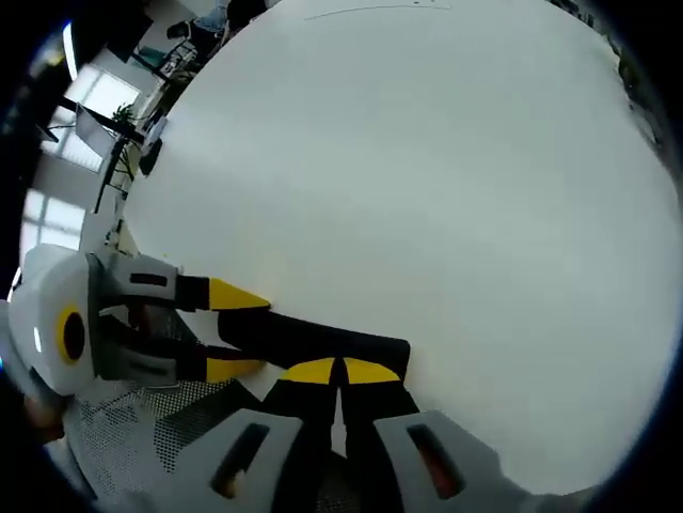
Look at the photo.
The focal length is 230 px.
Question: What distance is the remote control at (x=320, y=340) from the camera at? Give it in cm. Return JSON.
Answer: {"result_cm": 12.8}

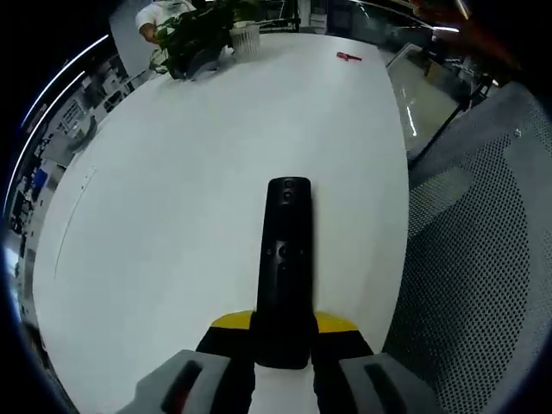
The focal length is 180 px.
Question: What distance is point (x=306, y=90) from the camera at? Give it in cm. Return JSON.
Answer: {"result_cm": 25.9}

